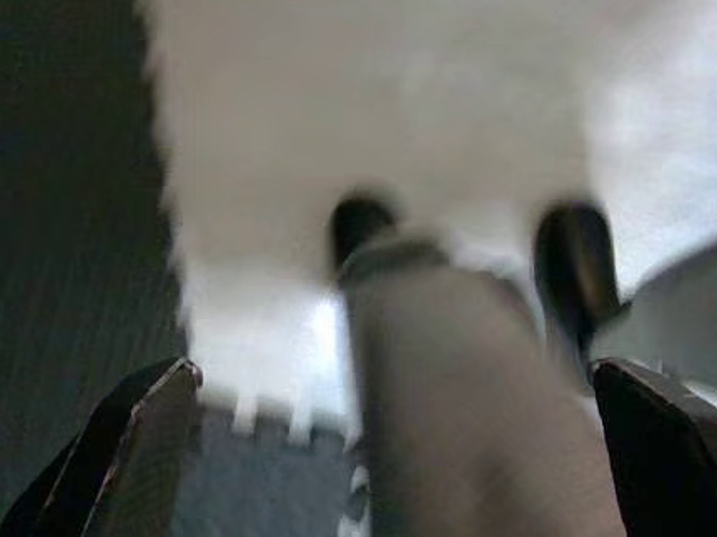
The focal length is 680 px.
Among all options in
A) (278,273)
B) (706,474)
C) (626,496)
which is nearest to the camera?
(706,474)

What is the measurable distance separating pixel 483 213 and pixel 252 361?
0.240 metres

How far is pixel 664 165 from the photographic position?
59.8 cm

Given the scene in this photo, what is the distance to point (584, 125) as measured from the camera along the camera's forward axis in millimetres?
593

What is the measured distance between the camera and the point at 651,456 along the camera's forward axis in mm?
93

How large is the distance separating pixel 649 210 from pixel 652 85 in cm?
10.8

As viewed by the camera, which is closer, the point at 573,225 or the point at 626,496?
the point at 626,496

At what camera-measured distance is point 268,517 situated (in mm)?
628

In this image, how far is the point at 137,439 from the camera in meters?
0.085

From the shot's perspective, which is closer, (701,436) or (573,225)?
(701,436)

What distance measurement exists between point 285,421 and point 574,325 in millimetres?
264

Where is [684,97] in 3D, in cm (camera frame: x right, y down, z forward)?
(28.4, -14.9, 59.4)

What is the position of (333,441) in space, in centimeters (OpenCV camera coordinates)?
(-2.3, 16.0, 62.4)

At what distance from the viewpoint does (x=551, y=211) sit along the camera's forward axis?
60.5cm

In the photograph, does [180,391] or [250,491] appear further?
[250,491]

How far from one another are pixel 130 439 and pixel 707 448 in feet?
0.232

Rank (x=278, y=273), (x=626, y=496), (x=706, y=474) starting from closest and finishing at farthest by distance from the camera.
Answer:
(x=706, y=474)
(x=626, y=496)
(x=278, y=273)

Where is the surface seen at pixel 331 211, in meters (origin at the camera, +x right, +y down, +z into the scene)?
(-0.023, -0.049, 0.589)

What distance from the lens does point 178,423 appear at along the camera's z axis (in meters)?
0.104

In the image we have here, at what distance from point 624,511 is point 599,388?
0.019 m

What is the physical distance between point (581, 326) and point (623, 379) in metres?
0.490

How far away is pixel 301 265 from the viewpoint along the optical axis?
587mm

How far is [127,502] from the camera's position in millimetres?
80
